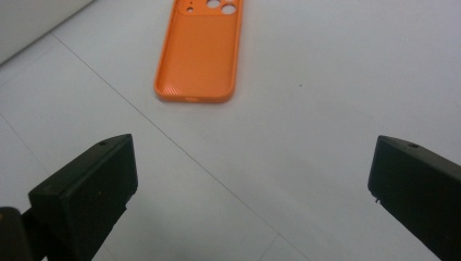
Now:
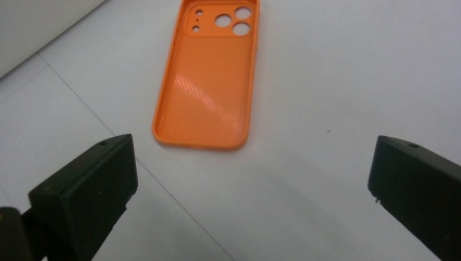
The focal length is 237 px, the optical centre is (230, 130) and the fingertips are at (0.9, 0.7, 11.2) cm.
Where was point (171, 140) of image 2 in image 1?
[170, 94]
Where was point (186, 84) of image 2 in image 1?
[182, 52]
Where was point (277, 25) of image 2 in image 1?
[259, 6]
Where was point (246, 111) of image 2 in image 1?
[232, 69]
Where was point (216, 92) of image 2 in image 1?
[207, 57]
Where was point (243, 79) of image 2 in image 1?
[229, 47]
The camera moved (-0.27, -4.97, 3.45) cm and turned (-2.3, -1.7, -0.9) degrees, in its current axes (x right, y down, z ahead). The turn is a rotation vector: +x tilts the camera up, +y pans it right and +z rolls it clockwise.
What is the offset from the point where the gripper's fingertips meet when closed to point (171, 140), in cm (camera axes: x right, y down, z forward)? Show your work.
Match in image 1: (170, 94)
Lens distortion: small
Without the rotation = (170, 94) rotated by (2.3, 1.7, 0.9) degrees = (178, 84)
Parallax in y = 84 - 140 = -56 px
Pixels from centre = 84 - 130 = -46 px
Depth = (focal length * move down - pixels from centre * move ahead) / parallax = (237 * (-4.97) - (-46) * 3.45) / (-56) = (-1177.89 - (-158.7)) / (-56) = -1019.19 / (-56) = 18.2 cm
Right of the camera = (x - centre x) * depth / focal length = (171 - 230) * 18.2 / 237 = -4.5 cm
Down from the camera = (y - centre y) * depth / focal length = (140 - 130) * 18.2 / 237 = 0.8 cm
Offset = (right, down, depth) - fingertips = (-4.5, 0.8, 18.2) - (0.9, 0.7, 11.2) = (-5.4, 0.1, 7.0) cm
Would closing now pinch that exact spot? no
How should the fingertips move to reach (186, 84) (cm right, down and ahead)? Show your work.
Match in image 1: (182, 52)
Lens distortion: small
Without the rotation = (182, 52) rotated by (2.3, 1.7, 0.9) degrees = (190, 41)
Parallax in y = 41 - 84 = -43 px
Pixels from centre = 41 - 130 = -89 px
Depth = (focal length * move down - pixels from centre * move ahead) / parallax = (237 * (-4.97) - (-89) * 3.45) / (-43) = (-1177.89 - (-307.05)) / (-43) = -870.84 / (-43) = 20.3 cm
Right of the camera = (x - centre x) * depth / focal length = (186 - 230) * 20.3 / 237 = -3.8 cm
Down from the camera = (y - centre y) * depth / focal length = (84 - 130) * 20.3 / 237 = -3.9 cm
Offset = (right, down, depth) - fingertips = (-3.8, -3.9, 20.3) - (0.9, 0.7, 11.2) = (-4.7, -4.6, 9.1) cm
Would closing now pinch that exact spot? no
